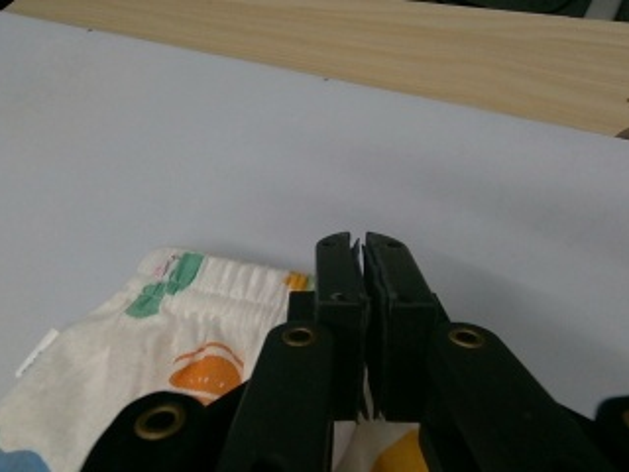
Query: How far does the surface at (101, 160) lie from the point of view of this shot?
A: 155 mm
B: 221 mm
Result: B
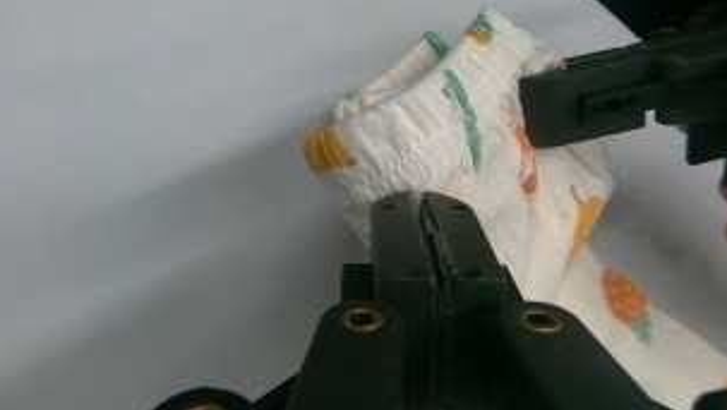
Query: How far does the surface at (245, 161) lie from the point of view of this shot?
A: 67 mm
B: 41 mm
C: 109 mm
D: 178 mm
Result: D
